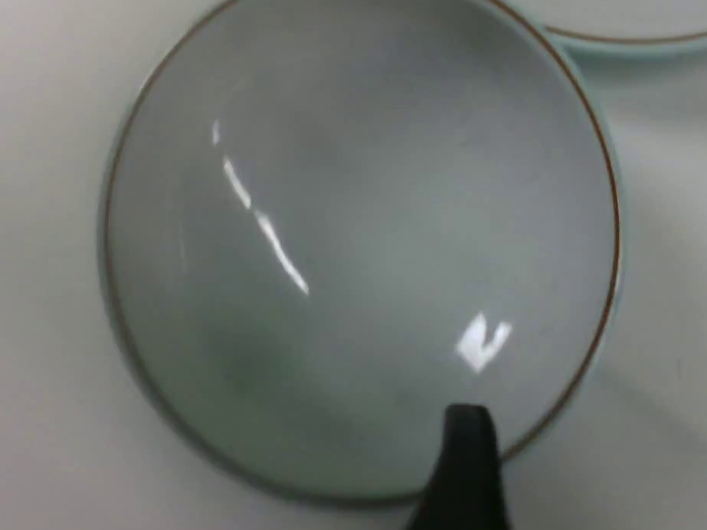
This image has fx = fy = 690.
real distance the spot at pixel (108,129) to the spot at pixel (44,489)	11.5 cm
camera depth of the spot at pixel (471,232)	21.7 cm
the spot at pixel (35,96) distance to camera	22.8 cm
est. distance the spot at pixel (81,199) to the spot at pixel (35,96)	3.6 cm
the spot at pixel (108,129) distance to camera	22.6 cm
the spot at pixel (446,192) depth (from camera)	21.6 cm
sensor-to-spot at pixel (44,489) distance	22.2 cm
camera depth of the spot at pixel (81,199)	22.6 cm
